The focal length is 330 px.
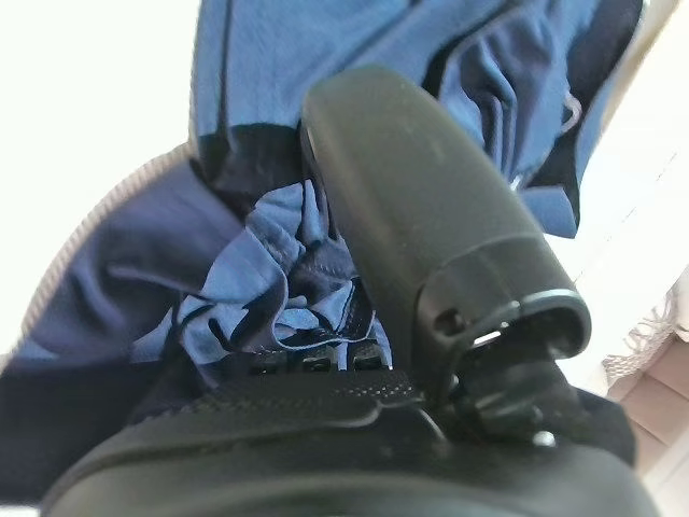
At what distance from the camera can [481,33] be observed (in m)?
0.148

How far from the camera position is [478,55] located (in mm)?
150

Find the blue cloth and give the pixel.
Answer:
(322, 65)

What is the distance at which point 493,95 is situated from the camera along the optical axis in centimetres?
16.4

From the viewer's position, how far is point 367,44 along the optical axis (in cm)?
14.7
